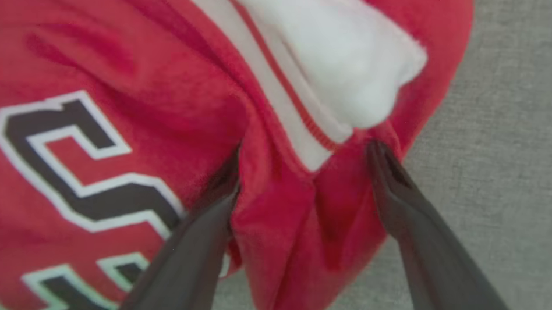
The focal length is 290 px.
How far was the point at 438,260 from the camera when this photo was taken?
61 millimetres

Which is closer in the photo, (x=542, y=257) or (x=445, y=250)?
(x=445, y=250)

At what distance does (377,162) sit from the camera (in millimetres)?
87

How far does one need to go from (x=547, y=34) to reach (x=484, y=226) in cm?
6.1

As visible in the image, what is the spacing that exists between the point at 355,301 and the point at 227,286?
0.155ft

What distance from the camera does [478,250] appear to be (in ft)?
0.294

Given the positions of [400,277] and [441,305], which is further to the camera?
[400,277]

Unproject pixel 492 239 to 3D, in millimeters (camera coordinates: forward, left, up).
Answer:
(88, -71, -28)

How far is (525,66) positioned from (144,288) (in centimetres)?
11.3

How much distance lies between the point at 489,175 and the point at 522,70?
3.3 cm

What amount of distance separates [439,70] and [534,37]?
2.8 centimetres

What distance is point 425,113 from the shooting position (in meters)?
0.083

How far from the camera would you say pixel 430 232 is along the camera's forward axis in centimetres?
6.6

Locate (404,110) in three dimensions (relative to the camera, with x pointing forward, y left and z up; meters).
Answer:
(0.085, -0.040, 0.014)

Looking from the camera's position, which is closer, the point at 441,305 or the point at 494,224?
the point at 441,305

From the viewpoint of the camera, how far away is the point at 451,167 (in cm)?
8.5

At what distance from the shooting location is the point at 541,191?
3.20 inches

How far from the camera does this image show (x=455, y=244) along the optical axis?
0.203ft

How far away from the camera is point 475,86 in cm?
7.8

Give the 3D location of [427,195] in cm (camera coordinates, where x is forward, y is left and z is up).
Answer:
(8.9, -4.9, -1.3)
